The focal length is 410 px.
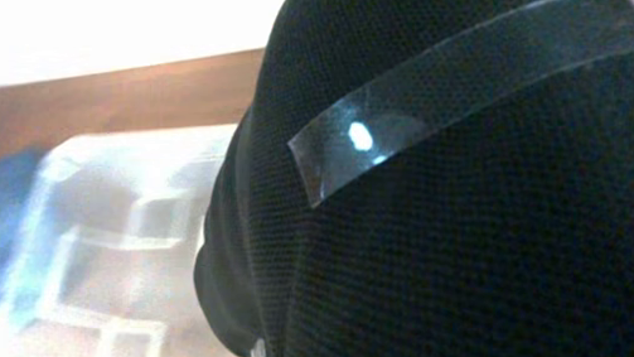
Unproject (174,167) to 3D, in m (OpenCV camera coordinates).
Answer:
(-0.160, -0.012, 0.467)

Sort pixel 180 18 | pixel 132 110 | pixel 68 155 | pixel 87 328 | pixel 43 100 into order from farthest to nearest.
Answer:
pixel 43 100, pixel 132 110, pixel 180 18, pixel 87 328, pixel 68 155

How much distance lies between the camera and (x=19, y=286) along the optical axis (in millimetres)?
551

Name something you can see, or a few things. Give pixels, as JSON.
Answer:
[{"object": "glossy translucent strip", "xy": [470, 72]}]

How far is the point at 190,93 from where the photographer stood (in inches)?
24.39

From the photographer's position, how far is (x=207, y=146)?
420mm

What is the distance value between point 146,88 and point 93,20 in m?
0.11

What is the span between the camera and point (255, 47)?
2.031ft

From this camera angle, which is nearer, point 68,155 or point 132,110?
point 68,155

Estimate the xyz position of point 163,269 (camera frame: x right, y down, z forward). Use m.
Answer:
(-0.192, 0.114, 0.513)

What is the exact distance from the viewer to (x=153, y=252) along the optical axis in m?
0.53

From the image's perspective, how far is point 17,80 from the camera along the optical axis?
0.75 metres

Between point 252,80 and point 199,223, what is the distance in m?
0.22

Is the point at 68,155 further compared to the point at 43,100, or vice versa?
the point at 43,100

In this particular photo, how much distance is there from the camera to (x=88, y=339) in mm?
507

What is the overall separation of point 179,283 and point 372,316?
487 millimetres

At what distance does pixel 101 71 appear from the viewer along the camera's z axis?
0.70 metres

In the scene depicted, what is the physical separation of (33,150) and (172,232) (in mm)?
336
